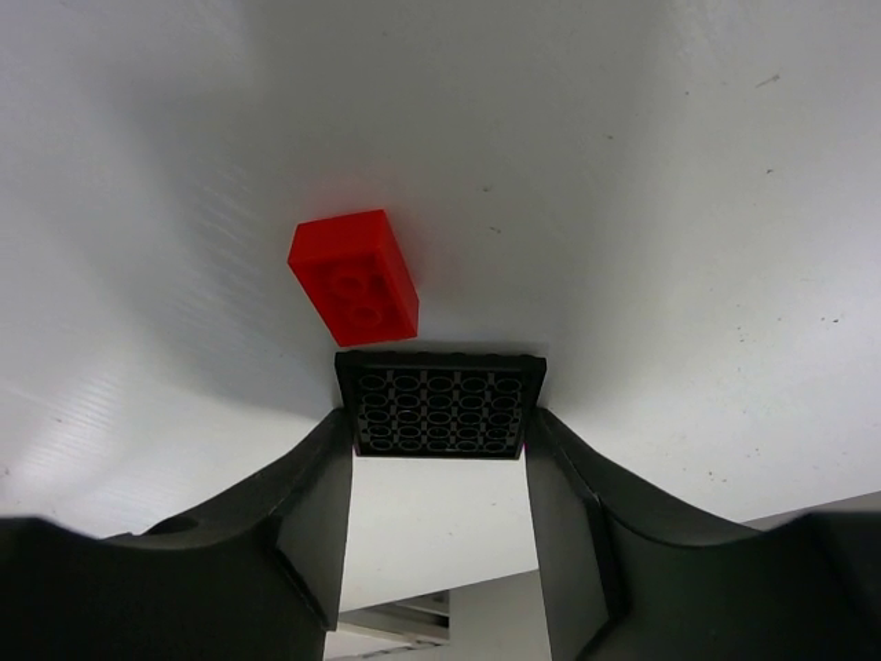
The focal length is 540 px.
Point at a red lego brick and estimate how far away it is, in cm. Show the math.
Position in the image: (347, 260)
Endpoints: (310, 298), (403, 263)
Apparent span = √((403 - 310)² + (298 - 263)²) = 99 px
True span ≈ 1.7 cm
Depth = focal length × true span / apparent span = 540 × 1.7 / 99 = 9.3 cm
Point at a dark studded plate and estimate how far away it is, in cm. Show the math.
Position in the image: (415, 405)
Endpoints: (345, 403), (533, 407)
Apparent span = √((533 - 345)² + (407 - 403)²) = 188 px
True span ≈ 4.8 cm
Depth = focal length × true span / apparent span = 540 × 4.8 / 188 = 13.8 cm
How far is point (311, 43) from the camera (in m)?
0.069
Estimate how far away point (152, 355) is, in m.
0.125
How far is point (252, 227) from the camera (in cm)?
9.4
